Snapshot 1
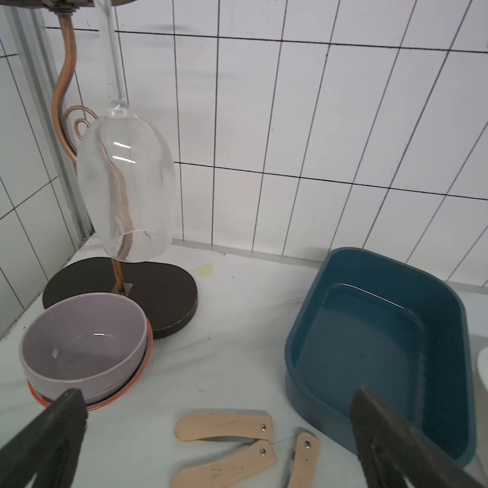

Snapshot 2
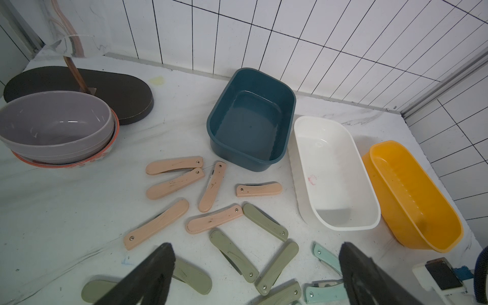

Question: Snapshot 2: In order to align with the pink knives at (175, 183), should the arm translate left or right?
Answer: Going by the photo, left.

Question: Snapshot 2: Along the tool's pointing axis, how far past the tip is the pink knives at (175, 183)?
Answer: 7.4 in or so.

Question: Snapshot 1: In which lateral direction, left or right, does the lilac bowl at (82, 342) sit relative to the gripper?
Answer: Going by the photo, left.

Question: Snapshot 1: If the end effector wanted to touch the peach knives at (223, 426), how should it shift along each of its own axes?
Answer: To get to the peach knives at (223, 426): 0.5 in to the right, 7.3 in down and 4.2 in forward.

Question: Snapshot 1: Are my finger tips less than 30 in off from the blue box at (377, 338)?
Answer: Yep.

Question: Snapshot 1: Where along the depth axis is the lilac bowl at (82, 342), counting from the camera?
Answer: 11.9 in or so.

